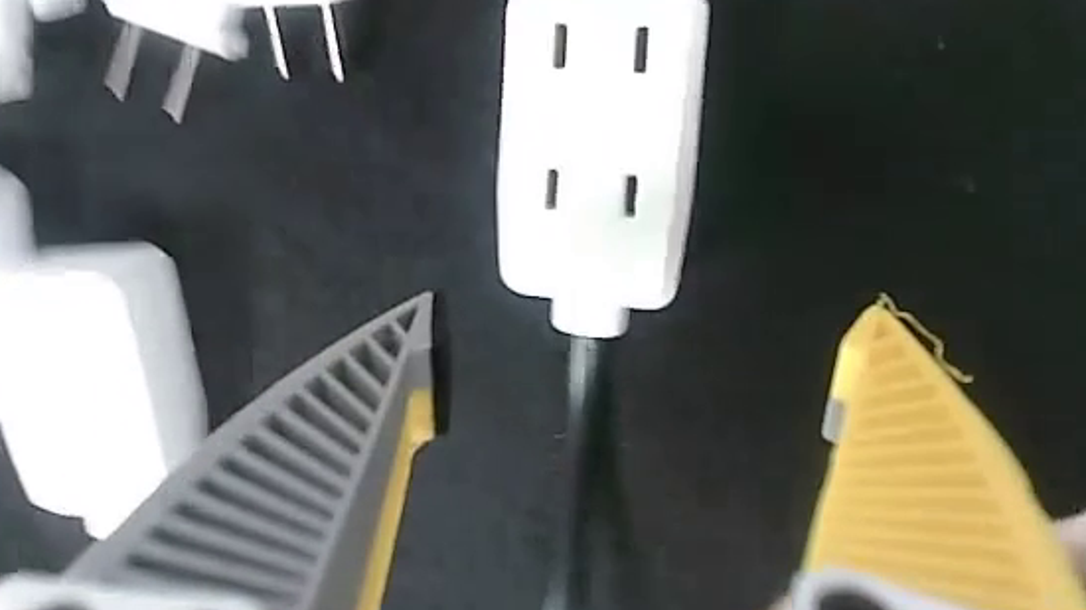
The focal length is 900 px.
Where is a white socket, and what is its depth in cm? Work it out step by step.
Position in the image: (605, 143)
Edges: (498, 153), (695, 165)
Apparent span = √((695 − 498)² + (165 − 153)²) = 197 px
Actual span ≈ 3.0 cm
Distance = focal length × actual span ÷ apparent span = 900 × 3.0 ÷ 197 = 13.7 cm
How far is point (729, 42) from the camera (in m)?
0.146
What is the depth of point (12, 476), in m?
0.194
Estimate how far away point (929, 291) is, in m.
0.146
